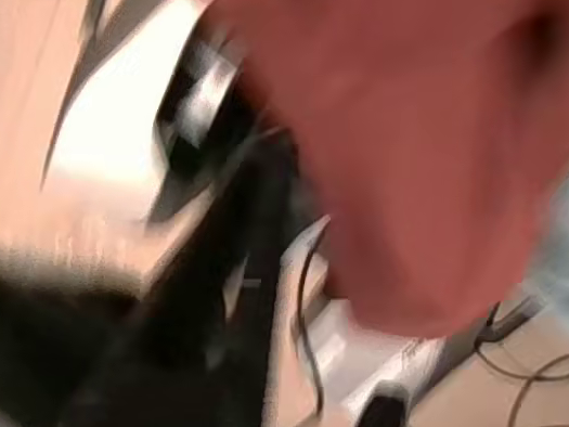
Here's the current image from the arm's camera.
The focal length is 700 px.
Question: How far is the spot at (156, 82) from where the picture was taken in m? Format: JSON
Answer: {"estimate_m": 0.783}

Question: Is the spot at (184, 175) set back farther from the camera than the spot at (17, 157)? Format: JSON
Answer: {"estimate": false}

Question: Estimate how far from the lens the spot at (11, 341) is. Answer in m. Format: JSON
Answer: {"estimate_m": 0.387}

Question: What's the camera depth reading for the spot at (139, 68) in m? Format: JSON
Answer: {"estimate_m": 0.784}

